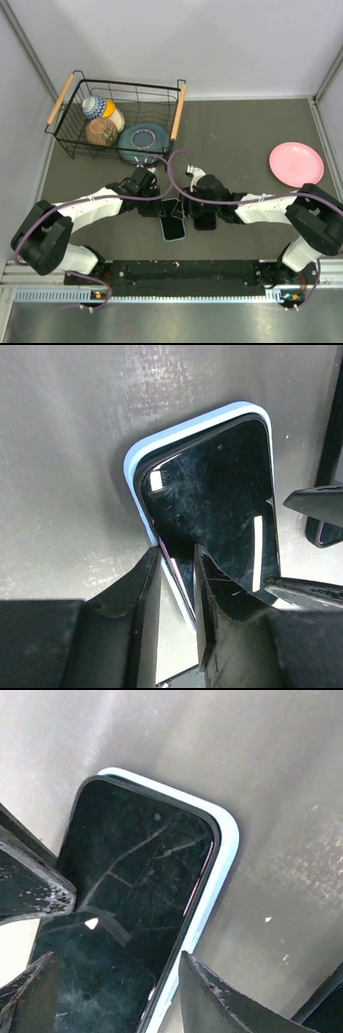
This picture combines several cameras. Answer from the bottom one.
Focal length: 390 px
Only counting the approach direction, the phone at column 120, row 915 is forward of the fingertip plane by 2.5cm.
